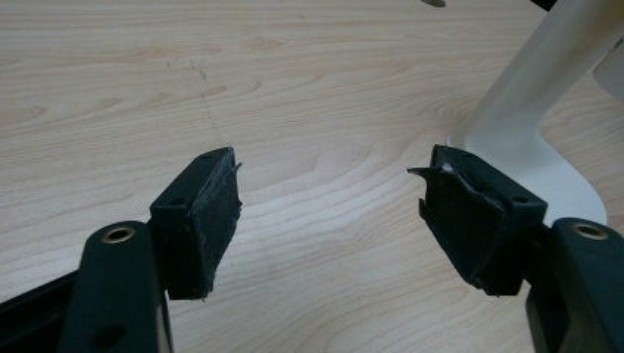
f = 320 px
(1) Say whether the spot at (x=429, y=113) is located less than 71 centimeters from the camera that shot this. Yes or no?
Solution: Yes
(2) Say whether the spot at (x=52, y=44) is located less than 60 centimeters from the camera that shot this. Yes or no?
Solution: Yes
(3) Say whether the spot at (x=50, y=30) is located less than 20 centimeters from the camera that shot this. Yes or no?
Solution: No
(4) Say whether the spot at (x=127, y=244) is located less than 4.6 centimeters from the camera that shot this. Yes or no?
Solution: No
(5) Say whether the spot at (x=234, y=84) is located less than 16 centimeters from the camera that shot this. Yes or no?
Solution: No
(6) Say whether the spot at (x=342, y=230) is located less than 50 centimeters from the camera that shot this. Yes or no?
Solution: Yes
